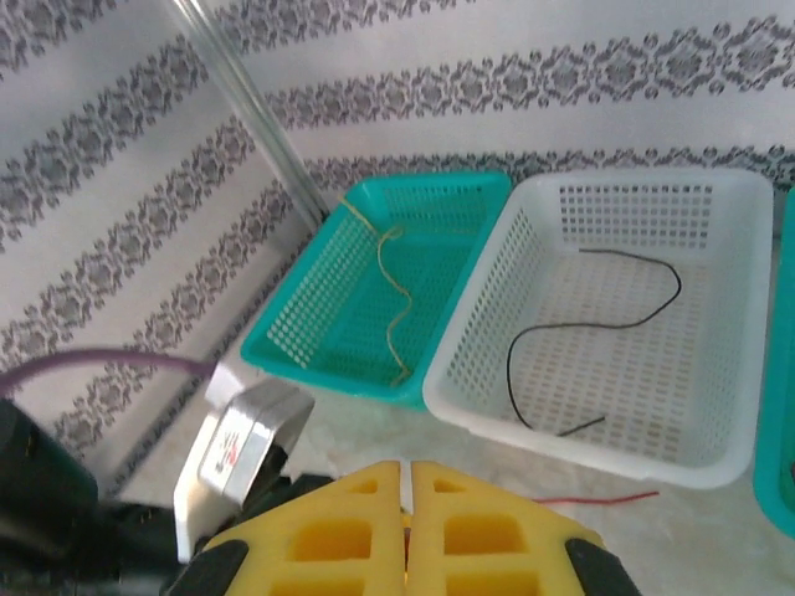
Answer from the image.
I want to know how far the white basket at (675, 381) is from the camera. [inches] 19.0 inches
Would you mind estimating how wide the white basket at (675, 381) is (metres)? 0.266 metres
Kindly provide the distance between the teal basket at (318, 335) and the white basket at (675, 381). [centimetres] 44.5 centimetres
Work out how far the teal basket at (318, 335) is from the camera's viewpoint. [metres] 0.697 metres
